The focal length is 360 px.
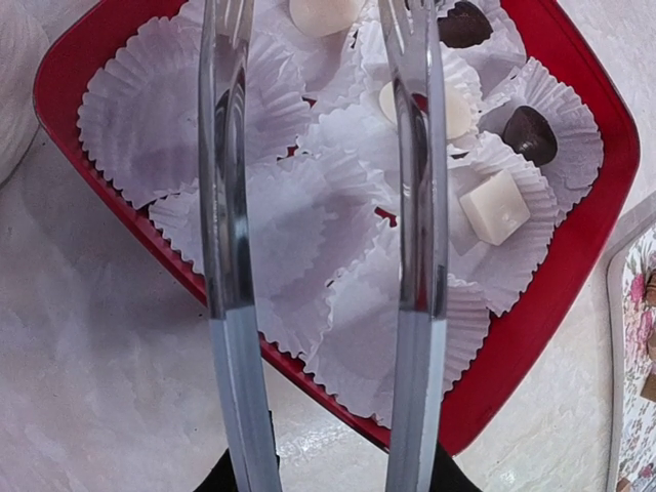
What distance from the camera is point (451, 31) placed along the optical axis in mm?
141

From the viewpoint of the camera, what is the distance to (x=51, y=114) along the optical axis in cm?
7.8

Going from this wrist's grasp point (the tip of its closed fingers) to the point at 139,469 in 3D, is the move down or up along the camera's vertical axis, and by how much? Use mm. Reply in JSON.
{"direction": "down", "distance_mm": 56}

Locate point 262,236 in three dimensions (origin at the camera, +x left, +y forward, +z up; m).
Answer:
(0.027, 0.144, 0.004)

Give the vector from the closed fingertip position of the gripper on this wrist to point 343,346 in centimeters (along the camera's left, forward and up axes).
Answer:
(-0.5, 5.9, 0.7)

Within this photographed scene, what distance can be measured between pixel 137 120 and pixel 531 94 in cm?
18.5

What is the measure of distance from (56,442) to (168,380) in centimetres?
7.6

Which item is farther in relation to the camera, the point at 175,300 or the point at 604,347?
the point at 604,347

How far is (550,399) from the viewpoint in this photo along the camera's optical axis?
0.186 meters

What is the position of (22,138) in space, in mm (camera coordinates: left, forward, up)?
(129, 109, 45)

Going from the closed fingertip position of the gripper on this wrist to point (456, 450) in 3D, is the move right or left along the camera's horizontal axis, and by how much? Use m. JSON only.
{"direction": "right", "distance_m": 0.042}

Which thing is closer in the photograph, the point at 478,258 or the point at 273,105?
the point at 273,105

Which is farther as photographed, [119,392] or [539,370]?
[539,370]

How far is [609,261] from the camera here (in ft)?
0.643

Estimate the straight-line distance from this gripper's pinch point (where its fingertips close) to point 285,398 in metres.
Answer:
0.060

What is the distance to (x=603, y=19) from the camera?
0.202 m

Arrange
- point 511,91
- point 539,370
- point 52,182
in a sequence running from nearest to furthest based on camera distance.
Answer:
point 52,182, point 511,91, point 539,370

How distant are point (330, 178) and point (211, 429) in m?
0.121

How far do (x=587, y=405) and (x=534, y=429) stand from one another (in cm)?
5.8

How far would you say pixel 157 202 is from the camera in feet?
0.387

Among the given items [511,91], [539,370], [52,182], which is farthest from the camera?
[539,370]

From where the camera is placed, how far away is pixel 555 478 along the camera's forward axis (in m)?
0.194

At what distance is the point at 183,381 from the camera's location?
0.139 m

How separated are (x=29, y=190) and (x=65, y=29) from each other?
8.1 centimetres

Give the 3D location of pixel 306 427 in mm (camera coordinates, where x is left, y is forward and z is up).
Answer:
(10, 151, -83)

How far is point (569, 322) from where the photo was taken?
187mm

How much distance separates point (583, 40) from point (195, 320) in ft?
0.688
